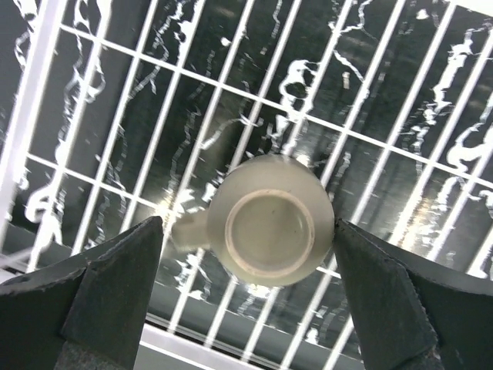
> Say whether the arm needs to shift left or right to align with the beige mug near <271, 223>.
right
